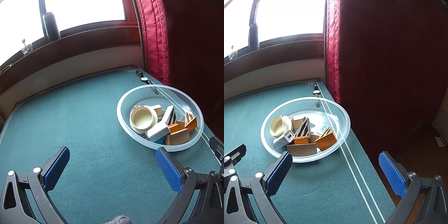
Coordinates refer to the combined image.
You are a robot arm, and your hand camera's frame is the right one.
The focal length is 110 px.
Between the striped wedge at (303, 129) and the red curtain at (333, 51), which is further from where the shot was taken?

the red curtain

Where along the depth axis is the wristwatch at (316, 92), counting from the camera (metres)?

around 0.438 m

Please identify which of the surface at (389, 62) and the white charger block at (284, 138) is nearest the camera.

the white charger block at (284, 138)

